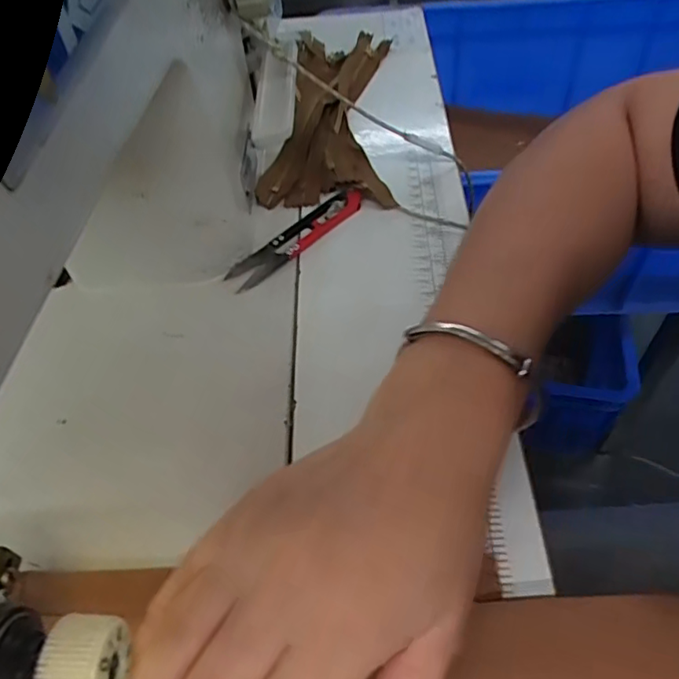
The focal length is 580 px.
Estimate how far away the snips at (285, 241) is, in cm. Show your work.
Edge pixels: (228, 280), (356, 188)
True size ≈ 9.9 cm
Apparent size = √((356 − 228)² + (280 − 188)²) = 158 px
Depth = focal length × true size / apparent size = 580 × 9.9 / 158 = 36.3 cm
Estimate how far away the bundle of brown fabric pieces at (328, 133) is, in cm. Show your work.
Edge pixels: (305, 32), (305, 207)
True size ≈ 13.5 cm
Apparent size = 207 − 32 = 175 px
Depth = focal length × true size / apparent size = 580 × 13.5 / 175 = 44.7 cm
